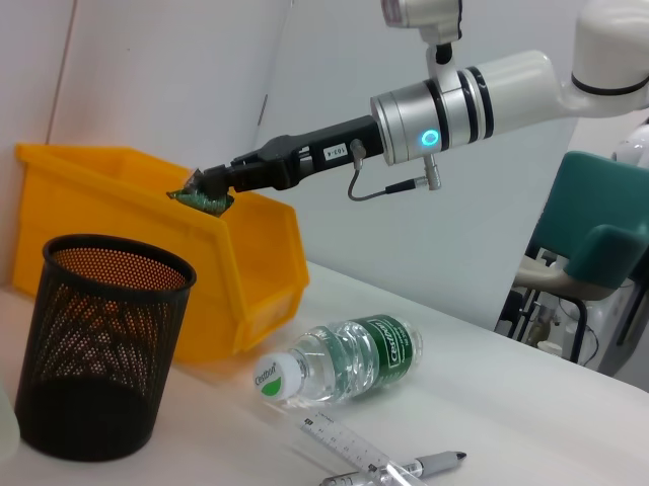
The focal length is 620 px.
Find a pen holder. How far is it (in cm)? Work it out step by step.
Pixel: (97, 355)
Edge pixels: (83, 460), (125, 239)
Apparent span = √((125 - 83)² + (460 - 239)²) = 225 px
Physical span ≈ 13.0 cm
Distance from the camera = focal length · physical span / apparent span = 620 · 13.0 / 225 = 35.8 cm
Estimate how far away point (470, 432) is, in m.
0.507
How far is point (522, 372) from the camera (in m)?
0.688
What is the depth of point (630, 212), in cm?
157.3
